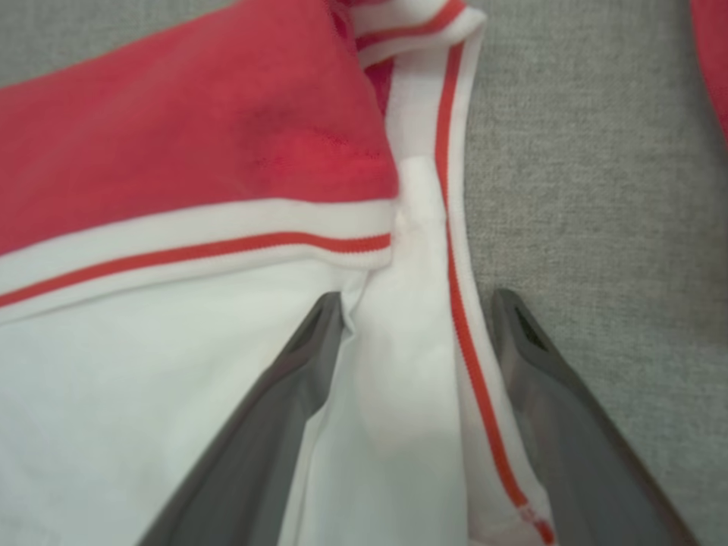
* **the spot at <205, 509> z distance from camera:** 6 cm.
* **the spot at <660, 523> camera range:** 5 cm.
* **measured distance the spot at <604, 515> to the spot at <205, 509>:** 6 cm.
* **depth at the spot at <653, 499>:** 5 cm.
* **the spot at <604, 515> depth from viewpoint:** 5 cm.
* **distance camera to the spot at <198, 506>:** 6 cm.
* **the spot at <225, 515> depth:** 6 cm.
